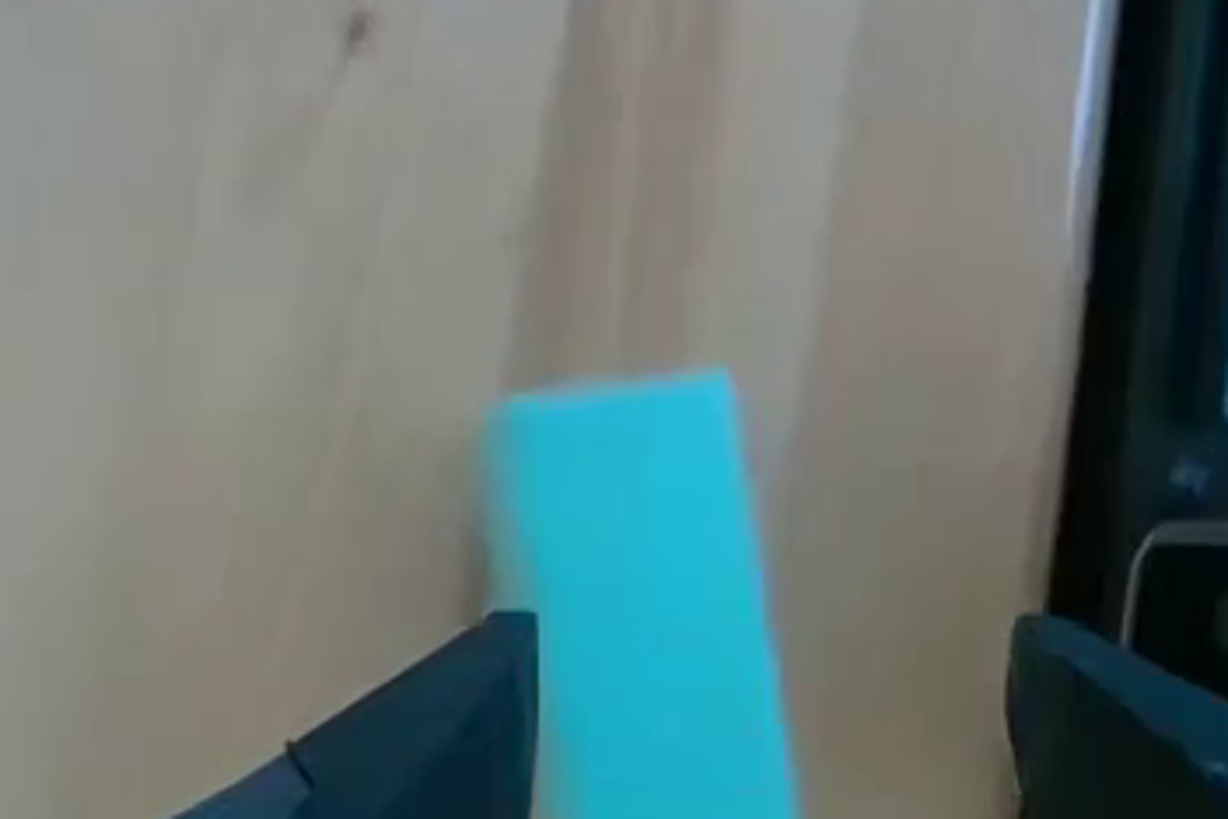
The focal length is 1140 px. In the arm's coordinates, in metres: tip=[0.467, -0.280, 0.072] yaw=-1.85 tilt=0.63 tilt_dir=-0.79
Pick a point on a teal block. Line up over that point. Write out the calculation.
Teal block: at (645, 635)
Going straight down, the gripper lands at: (623, 688)
Gap right in the image ~ 0.002 m
Gap up in the image ~ 0.007 m
Image right, in the arm's axes = (cos(yaw), sin(yaw)) = (cos(-1.85), sin(-1.85)) = (-0.276, -0.961)
Image up, in the arm's axes = (-sin(yaw), cos(yaw)) = (0.961, -0.276)
Move = gap right * image right + gap up * image up = 0.002 * (-0.276, -0.961) + 0.007 * (0.961, -0.276) = (0.006, -0.004) m
Target = tip + move = (0.467, -0.280) + (0.006, -0.004) = (0.473, -0.284) m
Distance to move = sqrt(0.006**2 + (-0.004)**2) = 0.007 m
Lined up before moving (within 0.02 m)? 0.007 < 0.02, so yes
